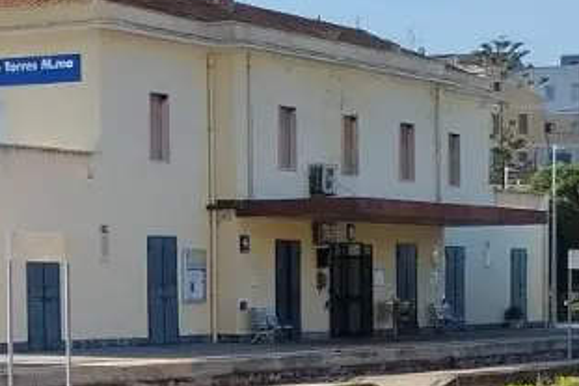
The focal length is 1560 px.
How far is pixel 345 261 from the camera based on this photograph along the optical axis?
38058 mm

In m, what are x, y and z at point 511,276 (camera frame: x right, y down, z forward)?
(6.53, 2.48, 45.72)

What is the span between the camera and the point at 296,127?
36168 millimetres

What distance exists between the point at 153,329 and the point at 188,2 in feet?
28.5

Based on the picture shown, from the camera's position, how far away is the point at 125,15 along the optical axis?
31951mm

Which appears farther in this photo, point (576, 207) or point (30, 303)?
point (576, 207)

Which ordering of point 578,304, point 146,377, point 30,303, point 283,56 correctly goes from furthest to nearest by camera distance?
point 578,304 > point 283,56 > point 30,303 > point 146,377

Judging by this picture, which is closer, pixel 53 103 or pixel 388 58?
pixel 53 103

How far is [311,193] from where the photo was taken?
3674cm

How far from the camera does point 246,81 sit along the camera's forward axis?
3466 cm

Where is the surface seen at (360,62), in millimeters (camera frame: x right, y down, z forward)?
(1729, -3190, 38132)

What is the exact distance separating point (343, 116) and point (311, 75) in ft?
5.48

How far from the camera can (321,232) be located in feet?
121

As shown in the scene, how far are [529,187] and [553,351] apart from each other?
36.5 meters

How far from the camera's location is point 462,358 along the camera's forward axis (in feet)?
96.0

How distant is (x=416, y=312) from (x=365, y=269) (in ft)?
9.61

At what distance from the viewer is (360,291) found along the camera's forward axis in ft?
126

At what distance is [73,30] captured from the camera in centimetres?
3175

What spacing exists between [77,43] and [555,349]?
12.0 meters

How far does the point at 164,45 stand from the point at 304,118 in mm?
4585

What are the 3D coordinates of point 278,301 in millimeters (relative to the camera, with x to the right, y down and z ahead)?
(-250, 2457, 35624)

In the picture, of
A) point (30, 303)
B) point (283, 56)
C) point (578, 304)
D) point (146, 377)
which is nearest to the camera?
point (146, 377)
